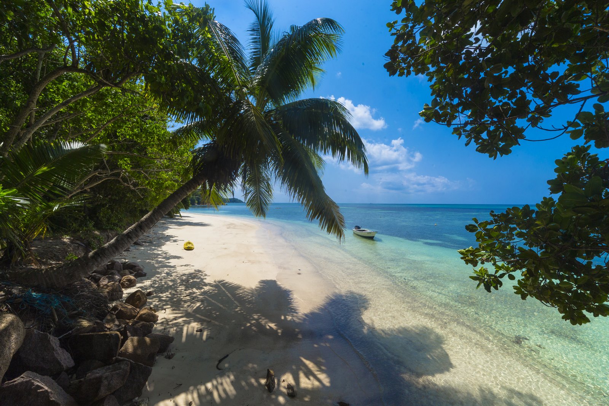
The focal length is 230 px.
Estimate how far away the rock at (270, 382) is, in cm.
300.4
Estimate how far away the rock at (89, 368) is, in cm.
245.1
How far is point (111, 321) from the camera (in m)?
3.494
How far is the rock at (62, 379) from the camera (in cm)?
221.9
